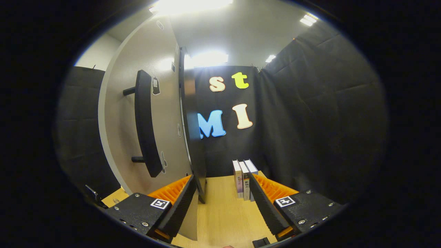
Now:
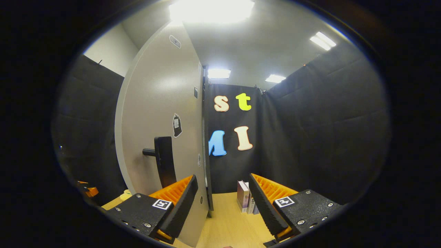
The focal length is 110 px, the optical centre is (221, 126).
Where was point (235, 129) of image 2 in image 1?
[233, 108]
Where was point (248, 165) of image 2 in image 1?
[250, 144]
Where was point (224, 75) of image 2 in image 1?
[220, 59]
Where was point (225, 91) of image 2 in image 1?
[220, 72]
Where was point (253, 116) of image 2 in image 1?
[251, 94]
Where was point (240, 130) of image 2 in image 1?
[238, 108]
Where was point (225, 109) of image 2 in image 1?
[222, 89]
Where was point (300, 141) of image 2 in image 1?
[301, 115]
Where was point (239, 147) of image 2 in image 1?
[239, 126]
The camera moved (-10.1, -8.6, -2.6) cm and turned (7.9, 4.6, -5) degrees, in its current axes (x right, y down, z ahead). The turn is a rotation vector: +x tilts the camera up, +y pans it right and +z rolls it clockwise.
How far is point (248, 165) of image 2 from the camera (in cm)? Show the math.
Same point in image 1: (250, 144)
Lens distortion: too large to triangulate
Estimated depth ~ 100.3 cm
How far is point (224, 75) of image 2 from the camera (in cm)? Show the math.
Same point in image 1: (220, 59)
Lens distortion: too large to triangulate
Estimated depth ~ 264.9 cm
